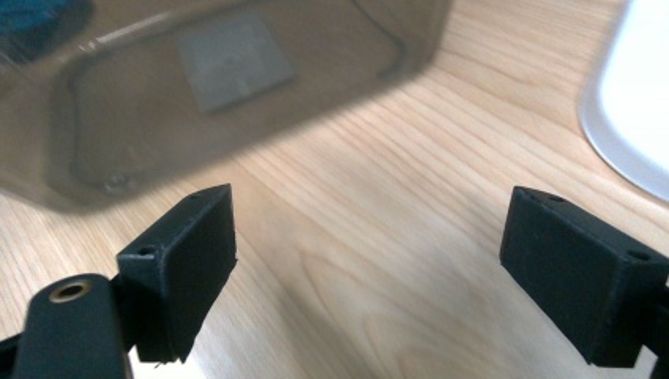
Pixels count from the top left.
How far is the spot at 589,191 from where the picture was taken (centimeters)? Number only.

12.6

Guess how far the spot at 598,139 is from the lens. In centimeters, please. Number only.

13.3

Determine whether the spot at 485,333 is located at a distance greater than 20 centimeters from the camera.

no

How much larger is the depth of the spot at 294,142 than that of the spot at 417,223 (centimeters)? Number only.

2.6

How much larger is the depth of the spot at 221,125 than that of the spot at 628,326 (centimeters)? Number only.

10.1

